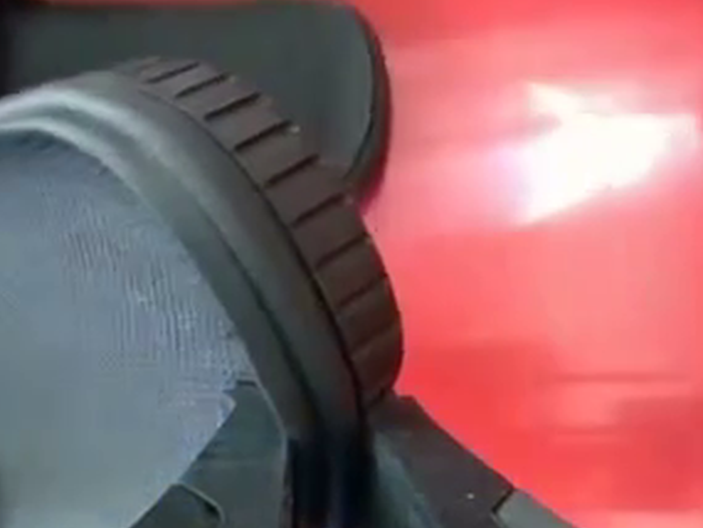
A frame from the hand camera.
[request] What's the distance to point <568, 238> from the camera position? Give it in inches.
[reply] 9.7 inches
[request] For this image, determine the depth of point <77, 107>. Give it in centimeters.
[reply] 10.1 centimeters
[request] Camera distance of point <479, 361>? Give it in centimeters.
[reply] 24.8 centimeters
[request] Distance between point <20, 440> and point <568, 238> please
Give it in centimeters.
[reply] 16.8 centimeters
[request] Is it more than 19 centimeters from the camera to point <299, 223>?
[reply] No
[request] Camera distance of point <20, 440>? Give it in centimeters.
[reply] 14.3 centimeters
